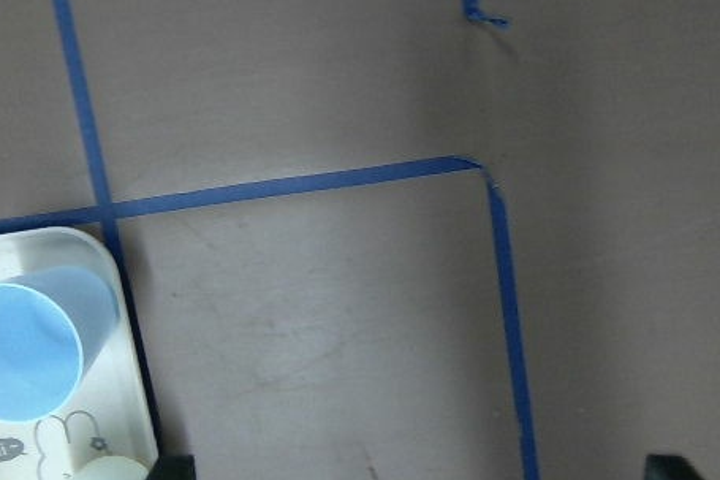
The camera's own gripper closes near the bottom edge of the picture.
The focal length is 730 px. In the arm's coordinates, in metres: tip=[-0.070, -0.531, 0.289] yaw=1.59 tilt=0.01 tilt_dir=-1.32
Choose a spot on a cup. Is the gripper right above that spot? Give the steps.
Cup: at (19, 341)
Where the gripper would land: (396, 242)
Error right in the picture ≈ -0.229 m
Error up in the picture ≈ -0.052 m
Picture right, in the arm's axes = (cos(yaw), sin(yaw)) = (cos(1.59), sin(1.59)) = (-0.019, 1.000)
Picture up, in the arm's axes = (-sin(yaw), cos(yaw)) = (-1.000, -0.019)
Move = error right · picture right + error up · picture up = -0.229 · (-0.019, 1.000) + (-0.052) · (-1.000, -0.019) = (0.056, -0.228) m
Goal = tip + move = (-0.070, -0.531) + (0.056, -0.228) = (-0.014, -0.759) m
Length of the move = √(0.056² + (-0.228)²) = 0.235 m
Lined up (within 0.02 m)? 0.235 ≥ 0.02, so no
